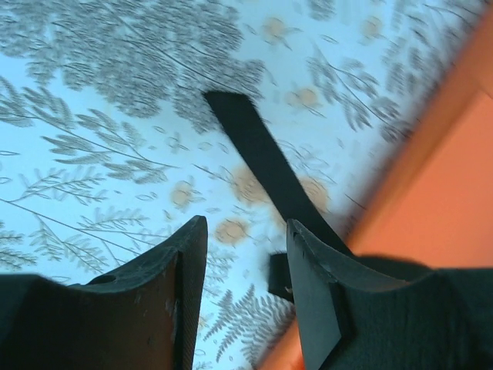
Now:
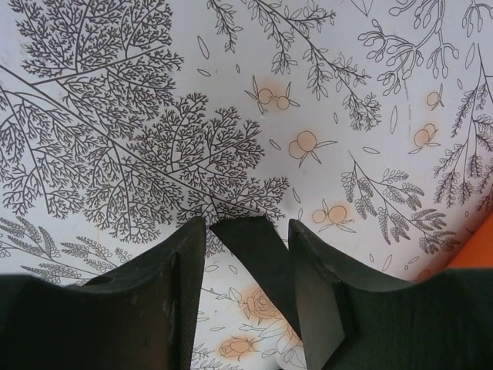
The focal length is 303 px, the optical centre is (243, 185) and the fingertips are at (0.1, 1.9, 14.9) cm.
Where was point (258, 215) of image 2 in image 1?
[242, 93]
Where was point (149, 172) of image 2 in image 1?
[150, 49]
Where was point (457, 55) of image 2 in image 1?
out of view
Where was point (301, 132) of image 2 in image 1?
[271, 19]
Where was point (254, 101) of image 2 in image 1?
out of view
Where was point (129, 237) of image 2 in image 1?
[132, 111]
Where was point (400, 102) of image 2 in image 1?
out of view
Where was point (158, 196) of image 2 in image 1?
[158, 72]
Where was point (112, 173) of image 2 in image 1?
[119, 48]
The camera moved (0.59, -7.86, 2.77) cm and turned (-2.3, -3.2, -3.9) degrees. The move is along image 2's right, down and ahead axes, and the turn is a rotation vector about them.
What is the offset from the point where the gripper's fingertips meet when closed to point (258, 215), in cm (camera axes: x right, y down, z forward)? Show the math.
Match in image 1: (242, 93)
Lens distortion: small
With the camera's turn undone = (242, 93) rotated by (2.3, 3.2, 3.9) degrees = (266, 80)
Shift in y = 80 - 215 = -135 px
Pixels from centre = 80 - 185 = -105 px
Depth = (focal length × move down - pixels from centre × move ahead) / shift = (303 × (-7.86) - (-105) × 2.77) / (-135) = (-2381.58 - (-290.85)) / (-135) = -2090.73 / (-135) = 15.5 cm
Right of the camera = (x - centre x) × depth / focal length = (258 - 243) × 15.5 / 303 = 0.8 cm
Down from the camera = (y - centre y) × depth / focal length = (215 - 185) × 15.5 / 303 = 1.5 cm
From the fingertips = (right, down, depth) - fingertips = (0.8, 1.5, 15.5) - (0.1, 1.9, 14.9) = (0.7, -0.4, 0.6) cm
Between the fingers? maybe
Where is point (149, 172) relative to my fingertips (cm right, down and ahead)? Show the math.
Match in image 1: (150, 49)
Lens distortion: small
With the camera's turn undone = (150, 49) rotated by (2.3, 3.2, 3.9) degrees = (176, 31)
Shift in y = 31 - 172 = -141 px
Pixels from centre = 31 - 185 = -154 px
Depth = (focal length × move down - pixels from centre × move ahead) / shift = (303 × (-7.86) - (-154) × 2.77) / (-141) = (-2381.58 - (-426.58)) / (-141) = -1955 / (-141) = 13.9 cm
Right of the camera = (x - centre x) × depth / focal length = (149 - 243) × 13.9 / 303 = -4.3 cm
Down from the camera = (y - centre y) × depth / focal length = (172 - 185) × 13.9 / 303 = -0.6 cm
From the fingertips = (right, down, depth) - fingertips = (-4.3, -0.6, 13.9) - (0.1, 1.9, 14.9) = (-4.4, -2.5, -1.0) cm
Between the fingers? no
